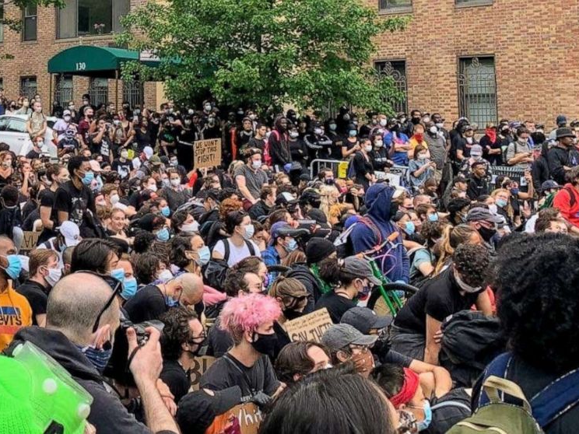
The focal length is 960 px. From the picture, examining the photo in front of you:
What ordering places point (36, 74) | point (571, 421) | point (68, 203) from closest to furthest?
point (571, 421) → point (68, 203) → point (36, 74)

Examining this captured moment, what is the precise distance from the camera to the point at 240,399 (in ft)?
15.6

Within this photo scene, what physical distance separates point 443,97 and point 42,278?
67.1 ft

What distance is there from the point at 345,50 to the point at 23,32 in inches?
640

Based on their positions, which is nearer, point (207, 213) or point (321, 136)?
point (207, 213)

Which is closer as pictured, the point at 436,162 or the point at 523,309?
the point at 523,309

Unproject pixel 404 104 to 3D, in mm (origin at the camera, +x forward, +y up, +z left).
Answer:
(26958, 3160, -3225)

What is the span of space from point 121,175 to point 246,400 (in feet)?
48.1

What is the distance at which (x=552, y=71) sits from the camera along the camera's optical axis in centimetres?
2457

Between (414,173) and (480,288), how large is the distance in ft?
47.5

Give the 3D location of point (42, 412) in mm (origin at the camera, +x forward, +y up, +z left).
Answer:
(2227, -452, 570)

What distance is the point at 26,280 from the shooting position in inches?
294

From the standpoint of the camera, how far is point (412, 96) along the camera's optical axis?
26892 mm

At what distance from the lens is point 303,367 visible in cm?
487

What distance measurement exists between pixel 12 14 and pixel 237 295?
99.1ft

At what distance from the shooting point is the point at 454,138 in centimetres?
2211

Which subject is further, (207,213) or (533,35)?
(533,35)

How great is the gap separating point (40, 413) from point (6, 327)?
4.64 metres

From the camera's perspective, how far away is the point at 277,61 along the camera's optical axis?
21.9 meters

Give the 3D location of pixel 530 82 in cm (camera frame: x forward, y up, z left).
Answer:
(2495, 350, -627)

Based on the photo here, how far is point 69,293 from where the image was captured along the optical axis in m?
3.70

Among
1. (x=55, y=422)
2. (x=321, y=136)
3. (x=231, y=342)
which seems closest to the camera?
(x=55, y=422)

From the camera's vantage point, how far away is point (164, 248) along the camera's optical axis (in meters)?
8.43
